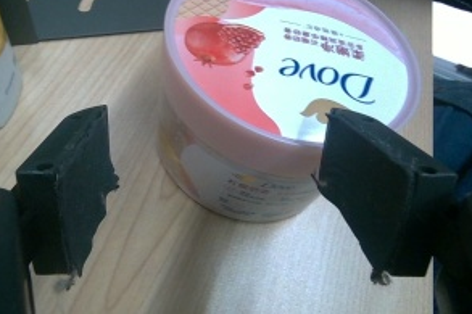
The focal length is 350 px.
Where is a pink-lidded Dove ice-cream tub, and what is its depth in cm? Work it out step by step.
Location: (285, 50)
Endpoints: (164, 87), (415, 100)
Size in the image = √((415 - 164)² + (100 - 87)²) = 251 px
Physical size ≈ 8.8 cm
Distance = focal length · physical size / size in the image = 350 · 8.8 / 251 = 12.3 cm
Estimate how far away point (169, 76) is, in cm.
12.1
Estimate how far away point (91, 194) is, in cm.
8.5
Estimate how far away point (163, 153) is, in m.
0.16
